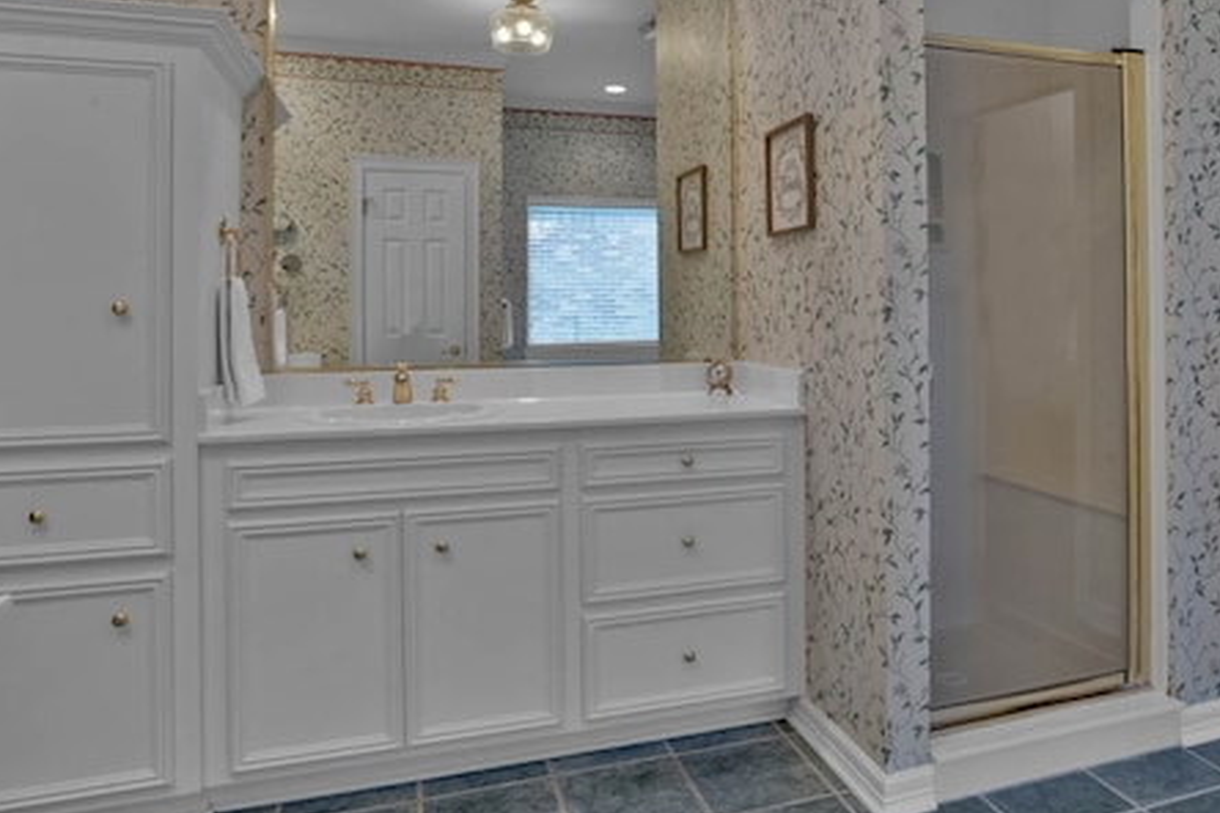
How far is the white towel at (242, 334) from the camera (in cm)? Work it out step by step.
Endpoints: (228, 280), (251, 405)
Real size: about 31.6 cm
Apparent size = sqrt((251 - 228)^2 + (405 - 280)^2) = 127 px
Focal length: about 910 px
Depth = focal length * real size / apparent size = 910 * 31.6 / 127 = 226.4 cm
